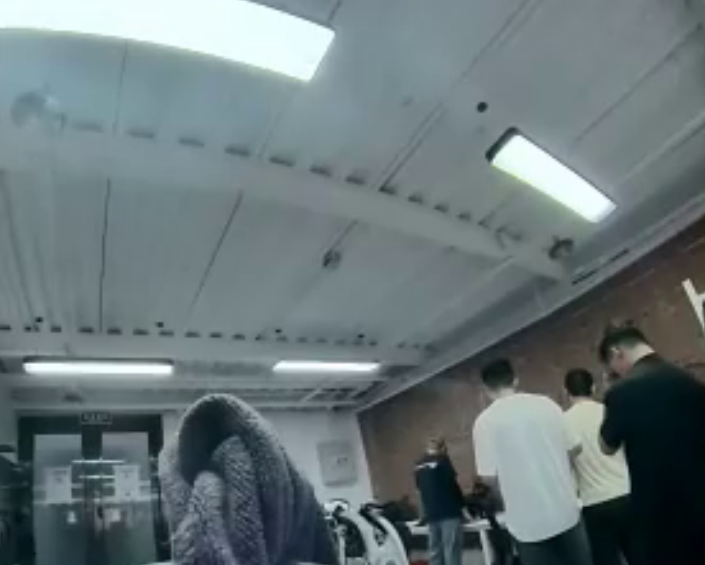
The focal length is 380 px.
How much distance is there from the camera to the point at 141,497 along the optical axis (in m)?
3.86

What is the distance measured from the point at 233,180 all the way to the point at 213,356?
2154 mm

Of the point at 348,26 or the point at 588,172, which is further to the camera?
the point at 588,172

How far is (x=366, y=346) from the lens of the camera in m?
4.67

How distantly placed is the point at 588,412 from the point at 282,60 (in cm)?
265.0

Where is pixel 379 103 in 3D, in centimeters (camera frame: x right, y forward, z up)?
(15.7, 200.4, 90.2)

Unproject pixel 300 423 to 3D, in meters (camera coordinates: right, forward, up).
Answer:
(-0.697, 5.237, -1.982)

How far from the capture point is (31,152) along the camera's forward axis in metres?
1.37

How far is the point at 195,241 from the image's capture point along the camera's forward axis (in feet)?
8.02

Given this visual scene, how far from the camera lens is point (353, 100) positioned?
76.78 inches

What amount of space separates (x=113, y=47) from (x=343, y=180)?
4.612 ft

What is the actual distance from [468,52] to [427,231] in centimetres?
113.0

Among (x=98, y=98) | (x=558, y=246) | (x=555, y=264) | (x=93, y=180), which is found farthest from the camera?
(x=555, y=264)

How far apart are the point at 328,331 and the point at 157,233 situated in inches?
89.78

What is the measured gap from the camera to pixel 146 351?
10.392ft

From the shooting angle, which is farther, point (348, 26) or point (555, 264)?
point (555, 264)

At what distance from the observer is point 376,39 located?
1707 millimetres

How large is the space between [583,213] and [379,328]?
8.019 ft

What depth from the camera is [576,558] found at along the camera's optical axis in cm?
184.0

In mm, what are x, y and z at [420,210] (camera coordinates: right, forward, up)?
(452, 2708, 477)

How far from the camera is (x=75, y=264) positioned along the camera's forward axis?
2212mm

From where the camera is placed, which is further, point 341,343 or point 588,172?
point 341,343

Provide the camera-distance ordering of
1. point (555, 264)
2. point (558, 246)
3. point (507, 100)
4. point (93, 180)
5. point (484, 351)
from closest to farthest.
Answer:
point (93, 180) < point (507, 100) < point (558, 246) < point (555, 264) < point (484, 351)
